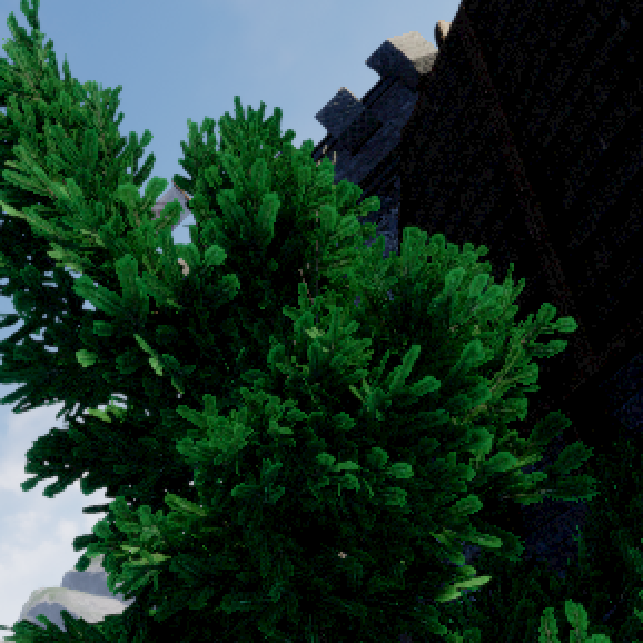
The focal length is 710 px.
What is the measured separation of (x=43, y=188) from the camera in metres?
3.29

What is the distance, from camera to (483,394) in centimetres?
247

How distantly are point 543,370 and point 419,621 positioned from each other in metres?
2.77

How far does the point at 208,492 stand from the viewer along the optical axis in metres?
1.89

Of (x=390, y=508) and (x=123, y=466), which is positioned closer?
(x=390, y=508)

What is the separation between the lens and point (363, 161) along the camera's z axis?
23592 mm

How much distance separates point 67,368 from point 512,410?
77.3 inches

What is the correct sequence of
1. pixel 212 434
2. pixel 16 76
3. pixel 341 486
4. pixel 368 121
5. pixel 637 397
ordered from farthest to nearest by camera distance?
pixel 368 121
pixel 637 397
pixel 16 76
pixel 341 486
pixel 212 434

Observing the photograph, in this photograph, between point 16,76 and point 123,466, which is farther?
point 16,76

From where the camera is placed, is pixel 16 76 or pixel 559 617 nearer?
pixel 559 617

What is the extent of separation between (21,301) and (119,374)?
0.88 metres

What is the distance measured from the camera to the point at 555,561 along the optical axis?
626 cm

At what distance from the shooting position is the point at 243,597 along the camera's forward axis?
2000 millimetres

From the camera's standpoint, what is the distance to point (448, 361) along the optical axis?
2.42m

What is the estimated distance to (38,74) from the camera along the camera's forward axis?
4411mm

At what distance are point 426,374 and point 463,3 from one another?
5231 mm

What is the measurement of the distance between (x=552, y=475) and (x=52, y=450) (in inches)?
96.5

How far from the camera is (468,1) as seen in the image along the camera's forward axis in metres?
6.48

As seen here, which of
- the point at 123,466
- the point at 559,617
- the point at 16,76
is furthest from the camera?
the point at 16,76

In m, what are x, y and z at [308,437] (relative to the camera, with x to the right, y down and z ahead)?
(-0.04, 0.31, 1.89)

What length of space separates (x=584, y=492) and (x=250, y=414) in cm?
169

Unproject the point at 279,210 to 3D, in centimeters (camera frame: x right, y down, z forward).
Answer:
(-17, -42, 273)

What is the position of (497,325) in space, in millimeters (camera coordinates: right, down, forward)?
(770, 25, 3243)
